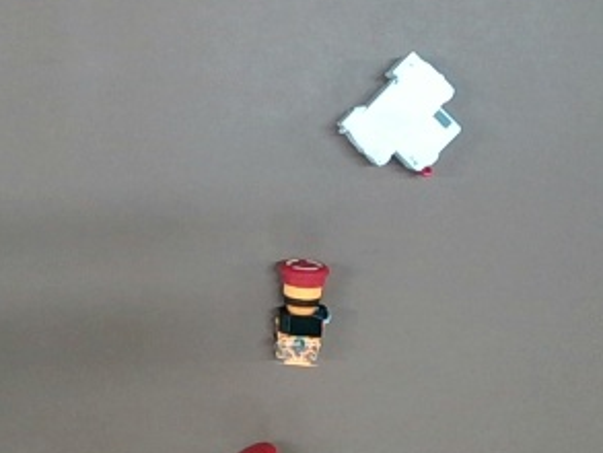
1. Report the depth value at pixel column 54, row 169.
23.8 inches, roughly.
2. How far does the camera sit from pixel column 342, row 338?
It's roughly 25.2 inches from the lens.
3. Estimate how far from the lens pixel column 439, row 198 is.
Looks like 24.8 inches.
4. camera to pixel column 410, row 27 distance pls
Close to 24.1 inches.
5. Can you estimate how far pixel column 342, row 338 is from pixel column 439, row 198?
I get 5.2 inches.
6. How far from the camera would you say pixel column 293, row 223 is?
About 24.6 inches from the camera.
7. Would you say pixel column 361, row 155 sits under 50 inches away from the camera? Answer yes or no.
yes
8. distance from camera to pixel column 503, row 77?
Close to 24.5 inches.
